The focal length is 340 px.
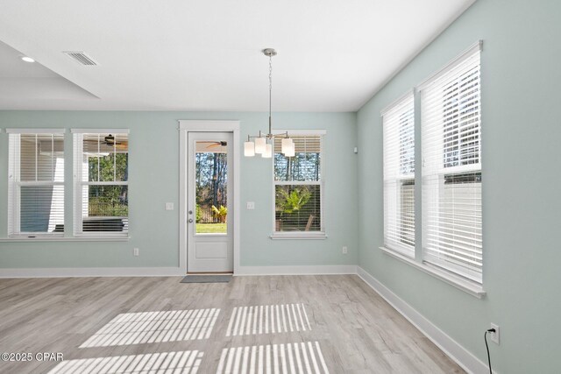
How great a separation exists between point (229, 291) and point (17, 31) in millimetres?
3527

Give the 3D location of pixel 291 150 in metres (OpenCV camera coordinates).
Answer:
(0.11, -0.37, 3.38)

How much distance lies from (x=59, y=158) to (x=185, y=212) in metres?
2.21

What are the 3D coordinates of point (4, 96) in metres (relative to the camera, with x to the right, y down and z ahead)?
(-3.88, -1.27, 4.71)

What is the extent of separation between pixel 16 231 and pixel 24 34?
12.4 feet

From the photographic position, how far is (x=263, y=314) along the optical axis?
142 inches

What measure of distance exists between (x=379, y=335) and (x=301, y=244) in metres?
2.49

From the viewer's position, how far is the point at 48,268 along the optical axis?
17.3 feet

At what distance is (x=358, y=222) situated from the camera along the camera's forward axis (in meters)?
5.48

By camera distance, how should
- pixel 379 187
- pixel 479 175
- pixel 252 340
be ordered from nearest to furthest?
pixel 479 175 → pixel 252 340 → pixel 379 187

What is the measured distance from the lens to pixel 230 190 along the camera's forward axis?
5.46 m

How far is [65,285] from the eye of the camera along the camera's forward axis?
4746 mm

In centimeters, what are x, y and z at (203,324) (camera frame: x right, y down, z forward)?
(-76, 137, 334)

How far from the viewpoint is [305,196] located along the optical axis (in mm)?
5559

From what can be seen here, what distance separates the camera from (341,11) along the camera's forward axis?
251cm

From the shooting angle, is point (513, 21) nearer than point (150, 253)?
Yes

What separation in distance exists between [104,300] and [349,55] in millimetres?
3976

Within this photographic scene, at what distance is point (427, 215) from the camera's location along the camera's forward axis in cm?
315

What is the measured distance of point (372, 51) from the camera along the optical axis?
323 cm

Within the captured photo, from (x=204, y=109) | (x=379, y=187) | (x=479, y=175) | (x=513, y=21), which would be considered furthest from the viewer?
(x=204, y=109)

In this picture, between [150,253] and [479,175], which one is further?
[150,253]

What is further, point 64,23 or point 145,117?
point 145,117

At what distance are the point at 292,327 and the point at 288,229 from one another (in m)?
2.35
